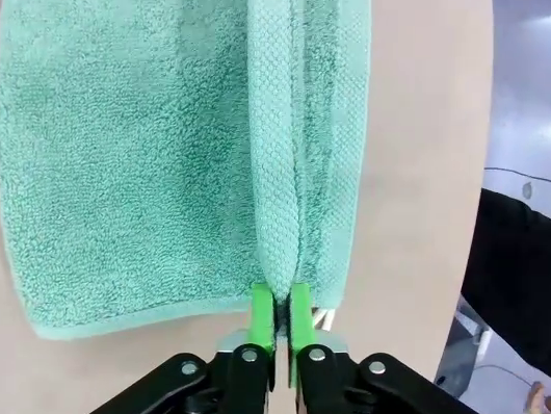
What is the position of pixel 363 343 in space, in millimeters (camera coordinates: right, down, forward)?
(55, 85, 220)

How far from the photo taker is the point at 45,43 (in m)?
0.128

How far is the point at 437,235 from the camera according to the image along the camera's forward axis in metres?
0.217

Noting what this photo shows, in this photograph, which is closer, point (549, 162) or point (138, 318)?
point (138, 318)

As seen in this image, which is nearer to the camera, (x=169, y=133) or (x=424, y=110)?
(x=169, y=133)

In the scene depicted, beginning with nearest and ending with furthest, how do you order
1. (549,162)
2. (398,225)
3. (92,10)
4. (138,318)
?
(92,10), (138,318), (398,225), (549,162)

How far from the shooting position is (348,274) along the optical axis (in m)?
0.204

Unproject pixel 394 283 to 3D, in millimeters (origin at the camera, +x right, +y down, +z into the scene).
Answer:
(72, 46, 215)

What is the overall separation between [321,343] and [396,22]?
166 millimetres

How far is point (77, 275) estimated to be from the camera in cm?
14.4

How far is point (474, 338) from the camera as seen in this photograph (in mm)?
953

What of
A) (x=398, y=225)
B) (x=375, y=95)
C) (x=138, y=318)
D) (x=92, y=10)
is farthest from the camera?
(x=398, y=225)

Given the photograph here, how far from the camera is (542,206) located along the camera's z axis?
1.508 m

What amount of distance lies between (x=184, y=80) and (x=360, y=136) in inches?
3.43

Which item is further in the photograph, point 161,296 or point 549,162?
point 549,162

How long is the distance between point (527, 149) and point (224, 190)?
1709 millimetres

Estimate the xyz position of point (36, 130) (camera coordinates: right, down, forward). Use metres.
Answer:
(-0.097, -0.032, 0.130)

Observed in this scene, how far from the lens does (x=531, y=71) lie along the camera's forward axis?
1332mm

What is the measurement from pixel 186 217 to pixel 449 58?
0.172 m

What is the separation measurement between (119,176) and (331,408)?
4.74 inches

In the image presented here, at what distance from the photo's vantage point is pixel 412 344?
0.765ft

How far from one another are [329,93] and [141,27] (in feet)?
0.299

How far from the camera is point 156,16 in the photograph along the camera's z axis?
0.144 meters
